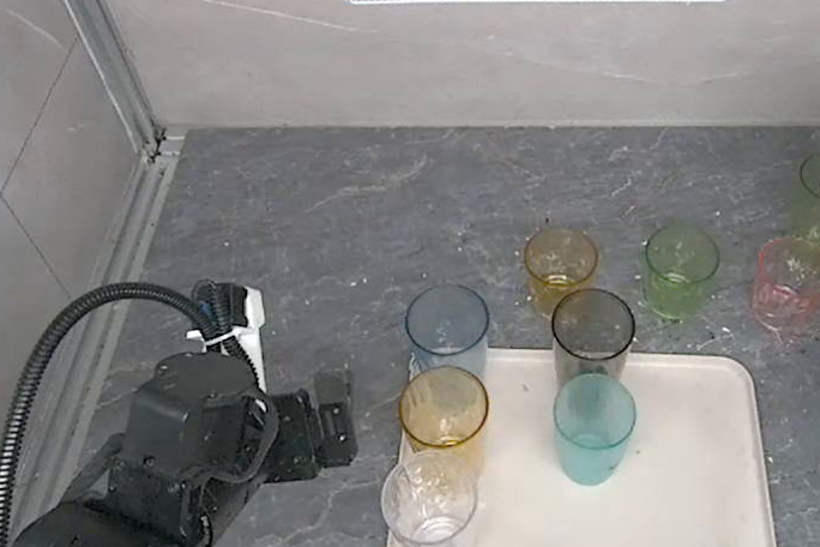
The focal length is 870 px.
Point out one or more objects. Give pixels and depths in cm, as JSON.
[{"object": "tall amber glass", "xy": [451, 403], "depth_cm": 86.4}, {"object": "tall blue glass", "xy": [448, 314], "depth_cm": 87.4}, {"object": "short clear glass", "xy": [427, 518], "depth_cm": 87.9}, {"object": "short green glass", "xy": [679, 266], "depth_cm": 104.6}]
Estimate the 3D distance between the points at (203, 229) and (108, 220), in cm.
17.3
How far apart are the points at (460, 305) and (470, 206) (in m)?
0.281
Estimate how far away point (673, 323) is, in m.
1.034
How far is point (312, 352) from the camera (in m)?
1.013
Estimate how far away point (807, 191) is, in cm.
98.3
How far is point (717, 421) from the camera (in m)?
0.945
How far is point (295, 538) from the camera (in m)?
0.874
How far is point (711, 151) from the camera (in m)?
1.217
